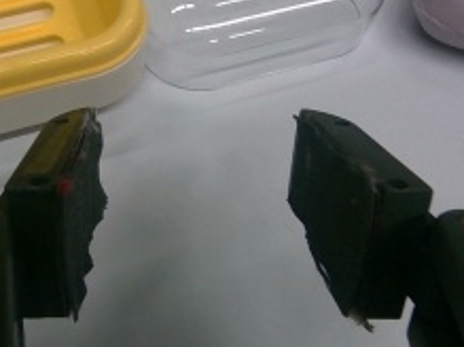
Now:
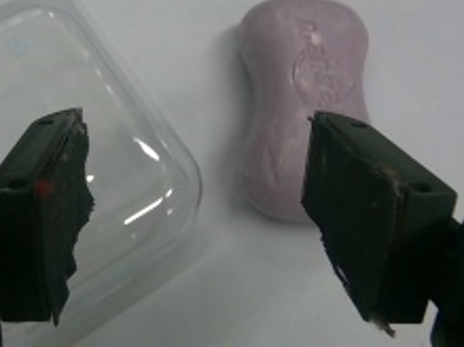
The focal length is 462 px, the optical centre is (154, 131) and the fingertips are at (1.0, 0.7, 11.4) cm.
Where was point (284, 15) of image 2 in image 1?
out of view
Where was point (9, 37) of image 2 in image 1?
out of view
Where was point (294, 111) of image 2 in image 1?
out of view
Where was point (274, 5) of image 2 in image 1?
out of view
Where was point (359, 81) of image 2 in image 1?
out of view
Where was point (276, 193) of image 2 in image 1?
[460, 3]
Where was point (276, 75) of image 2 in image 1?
out of view
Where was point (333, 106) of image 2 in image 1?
out of view
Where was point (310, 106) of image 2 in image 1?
out of view
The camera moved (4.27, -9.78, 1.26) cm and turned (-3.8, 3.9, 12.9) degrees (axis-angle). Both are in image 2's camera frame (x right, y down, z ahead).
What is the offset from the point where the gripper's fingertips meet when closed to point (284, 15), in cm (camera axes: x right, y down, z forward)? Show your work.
Match in image 1: out of view, so can't triangulate
Depth ≈ 17.5 cm
Right of the camera = (x - centre x) × depth / focal length = (284 - 154) × 17.5 / 462 = 4.9 cm
Down from the camera = (y - centre y) × depth / focal length = (15 - 131) × 17.5 / 462 = -4.4 cm
Offset = (right, down, depth) - fingertips = (4.9, -4.4, 17.5) - (1.0, 0.7, 11.4) = (3.9, -5.1, 6.1) cm
Between the fingers? no
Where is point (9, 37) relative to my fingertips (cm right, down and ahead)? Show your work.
Match in image 1: out of view, so can't triangulate
Depth ≈ 20.9 cm
Right of the camera = (x - centre x) × depth / focal length = (9 - 154) × 20.9 / 462 = -6.6 cm
Down from the camera = (y - centre y) × depth / focal length = (37 - 131) × 20.9 / 462 = -4.3 cm
Offset = (right, down, depth) - fingertips = (-6.6, -4.3, 20.9) - (1.0, 0.7, 11.4) = (-7.6, -5.0, 9.5) cm
Between the fingers? no
